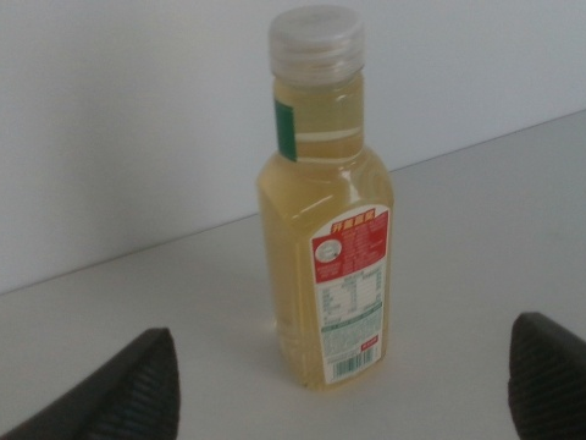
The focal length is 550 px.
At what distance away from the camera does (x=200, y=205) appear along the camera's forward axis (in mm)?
446

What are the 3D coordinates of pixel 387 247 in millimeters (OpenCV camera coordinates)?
(47, 14, 273)

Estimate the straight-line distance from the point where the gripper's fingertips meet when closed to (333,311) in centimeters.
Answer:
15.9

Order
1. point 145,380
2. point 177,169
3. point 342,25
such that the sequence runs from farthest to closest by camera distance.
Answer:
point 177,169 → point 342,25 → point 145,380

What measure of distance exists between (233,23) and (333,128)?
0.177 metres

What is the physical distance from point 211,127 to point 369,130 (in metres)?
0.133

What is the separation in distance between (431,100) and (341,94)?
26.9cm

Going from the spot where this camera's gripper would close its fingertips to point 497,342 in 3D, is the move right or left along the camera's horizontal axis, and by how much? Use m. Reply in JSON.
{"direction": "right", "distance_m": 0.114}

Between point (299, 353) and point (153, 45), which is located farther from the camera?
point (153, 45)

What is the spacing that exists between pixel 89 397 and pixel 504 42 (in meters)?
0.463

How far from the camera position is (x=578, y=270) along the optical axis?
377mm

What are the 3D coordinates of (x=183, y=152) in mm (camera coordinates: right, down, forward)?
(-79, -50, 412)

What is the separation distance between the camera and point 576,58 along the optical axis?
504 millimetres

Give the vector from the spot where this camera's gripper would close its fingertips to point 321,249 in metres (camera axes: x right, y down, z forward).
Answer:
(0.000, -0.016, 0.132)

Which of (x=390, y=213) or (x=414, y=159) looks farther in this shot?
(x=414, y=159)

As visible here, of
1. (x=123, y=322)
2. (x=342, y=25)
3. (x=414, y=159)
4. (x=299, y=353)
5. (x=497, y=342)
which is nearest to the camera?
(x=342, y=25)

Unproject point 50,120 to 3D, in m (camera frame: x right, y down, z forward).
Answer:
(-0.153, -0.063, 0.365)

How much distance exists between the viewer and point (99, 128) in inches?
14.94

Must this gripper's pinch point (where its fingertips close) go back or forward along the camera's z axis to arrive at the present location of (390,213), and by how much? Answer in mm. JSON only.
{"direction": "forward", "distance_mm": 141}

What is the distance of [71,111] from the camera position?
367 millimetres

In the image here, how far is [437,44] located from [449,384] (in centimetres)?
26.5

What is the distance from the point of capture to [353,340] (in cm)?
29.5

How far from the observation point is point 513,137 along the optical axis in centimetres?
52.6

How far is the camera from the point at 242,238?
0.437m

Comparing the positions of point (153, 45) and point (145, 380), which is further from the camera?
point (153, 45)

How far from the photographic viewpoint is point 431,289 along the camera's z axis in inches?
14.84

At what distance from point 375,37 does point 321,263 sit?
228 millimetres
